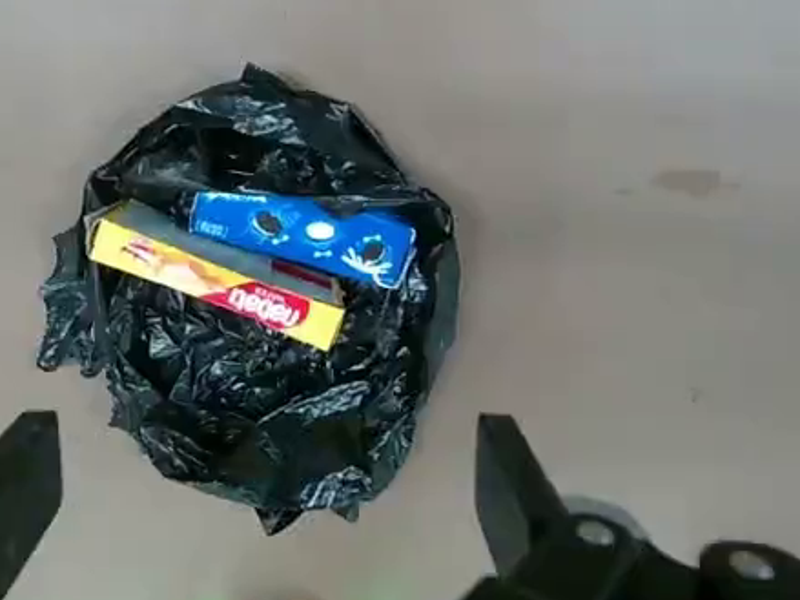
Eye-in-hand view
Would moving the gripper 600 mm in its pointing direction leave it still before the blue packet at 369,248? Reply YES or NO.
NO
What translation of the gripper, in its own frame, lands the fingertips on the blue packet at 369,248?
It's 4.9 cm right, 4.3 cm down and 40.7 cm forward.
